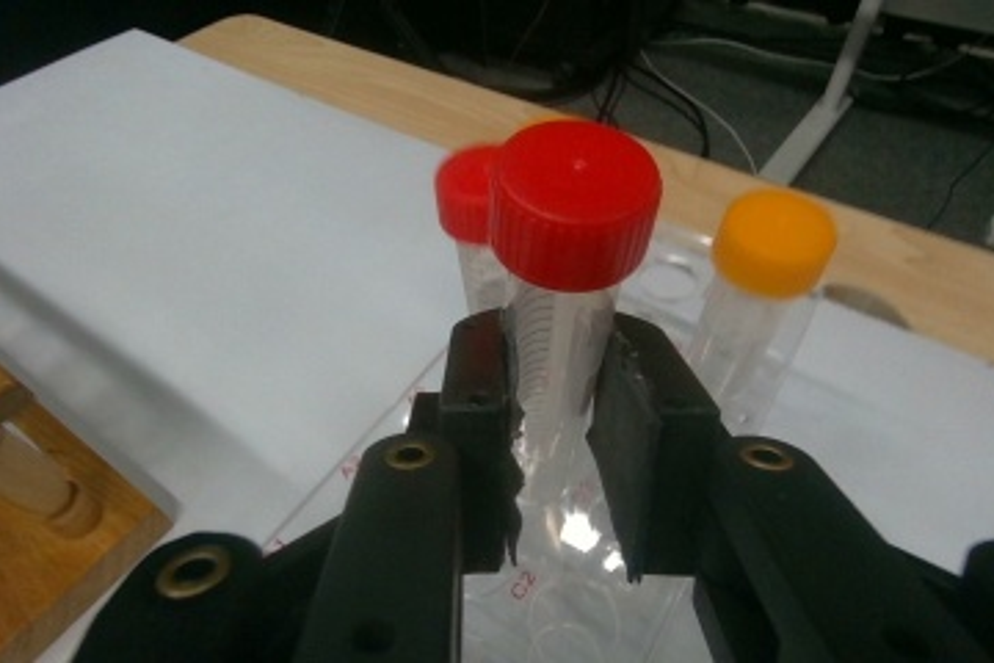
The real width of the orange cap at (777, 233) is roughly 2 cm.
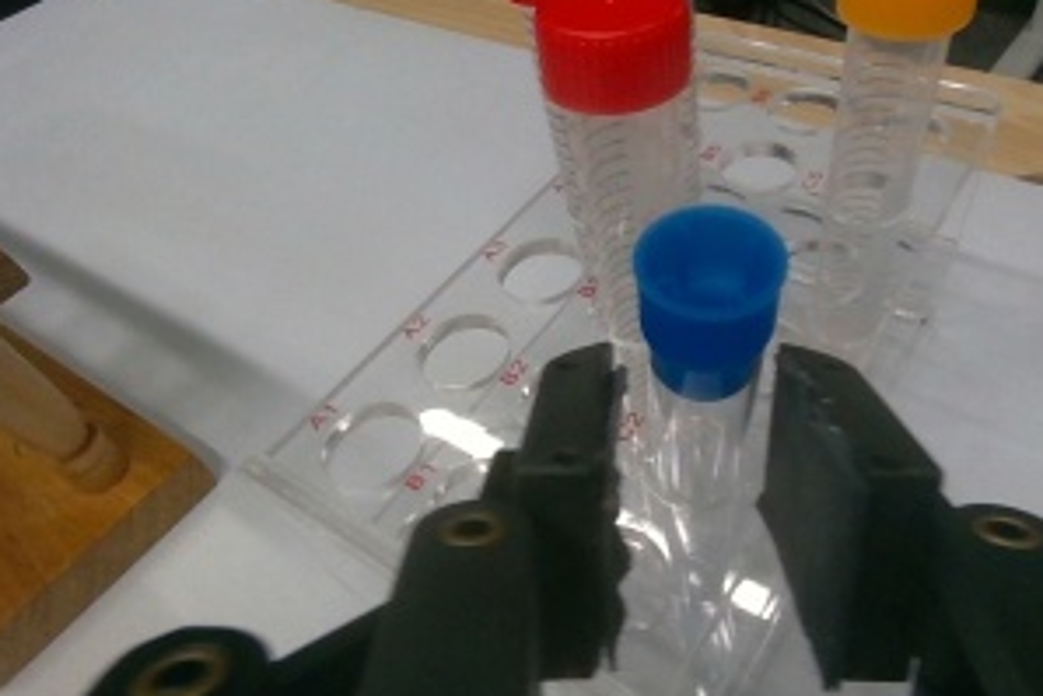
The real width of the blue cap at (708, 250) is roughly 1 cm.
